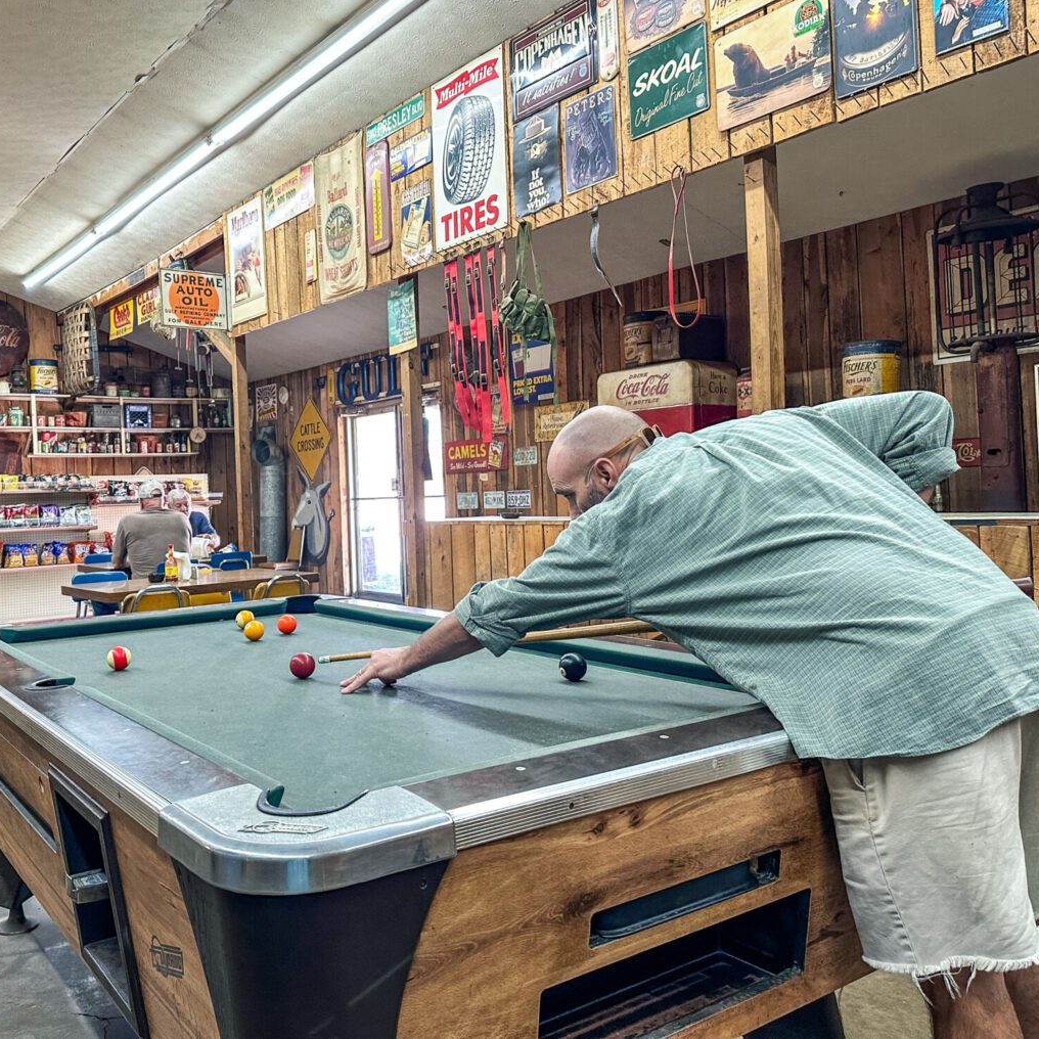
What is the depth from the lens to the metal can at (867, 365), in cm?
448.8
